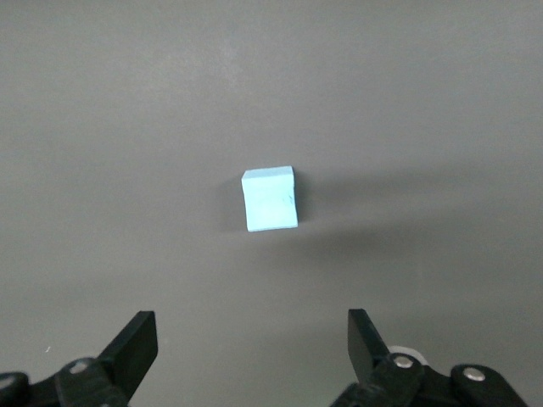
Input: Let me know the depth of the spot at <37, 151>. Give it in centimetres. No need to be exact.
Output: 42 cm
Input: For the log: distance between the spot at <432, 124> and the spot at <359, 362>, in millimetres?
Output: 350 mm
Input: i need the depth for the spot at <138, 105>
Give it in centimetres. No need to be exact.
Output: 40 cm
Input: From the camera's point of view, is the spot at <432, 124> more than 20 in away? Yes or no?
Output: No
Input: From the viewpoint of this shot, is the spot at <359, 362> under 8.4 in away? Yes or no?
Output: Yes
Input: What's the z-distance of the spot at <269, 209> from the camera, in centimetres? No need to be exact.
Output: 37 cm
